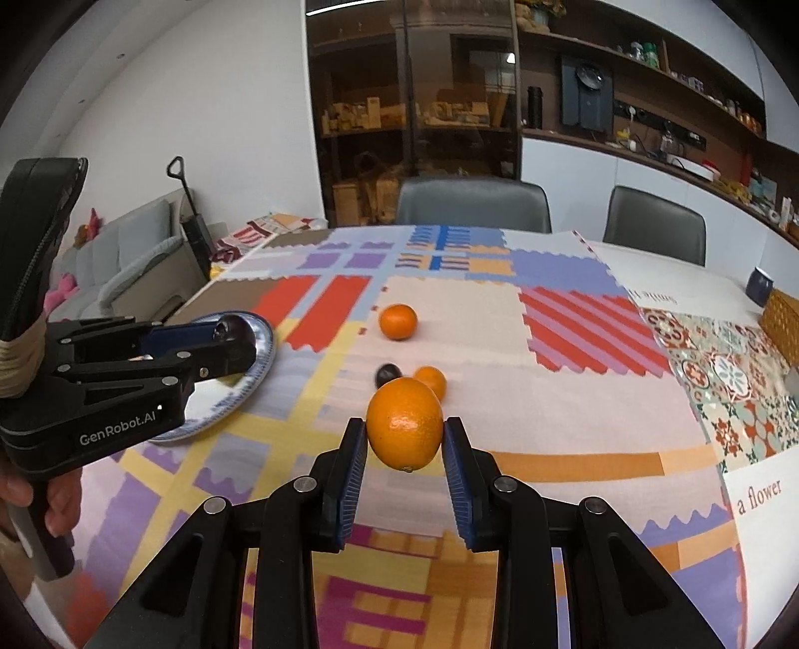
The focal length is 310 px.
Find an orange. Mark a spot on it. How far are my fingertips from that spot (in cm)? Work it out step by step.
Where the fingertips would meet: pixel (407, 429), depth ≈ 12.9 cm
Orange: pixel (405, 430), depth ≈ 10.6 cm
Ahead = object depth − fingertip depth = 10.6 − 12.9 = -2.3 cm
Right of the fingertips ≈ -0.1 cm
Down from the fingertips ≈ -0.6 cm
Straight-line distance = √(ahead² + right² + down²) = √((-2.3)² + (-0.1)² + (-0.6)²) = 2.4 cm
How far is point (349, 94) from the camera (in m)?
1.017
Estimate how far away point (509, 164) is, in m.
1.105
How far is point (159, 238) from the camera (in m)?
1.542
